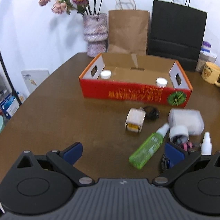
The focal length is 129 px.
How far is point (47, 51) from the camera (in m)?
0.775
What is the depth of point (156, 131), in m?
0.313
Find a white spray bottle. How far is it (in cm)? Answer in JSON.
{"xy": [205, 144], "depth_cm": 25.5}
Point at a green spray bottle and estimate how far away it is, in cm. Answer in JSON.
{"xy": [146, 151], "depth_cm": 24.1}
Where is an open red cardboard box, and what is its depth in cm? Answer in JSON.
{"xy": [135, 92], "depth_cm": 35.8}
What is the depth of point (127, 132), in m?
0.310
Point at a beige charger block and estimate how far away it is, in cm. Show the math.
Location: (135, 119)
Edge pixels: (131, 131), (137, 109)
Apparent size = sqrt((137 - 131)**2 + (131 - 109)**2) = 23 px
Real size ~ 5.7 cm
Depth = focal length * real size / apparent size = 129 * 5.7 / 23 = 32.0 cm
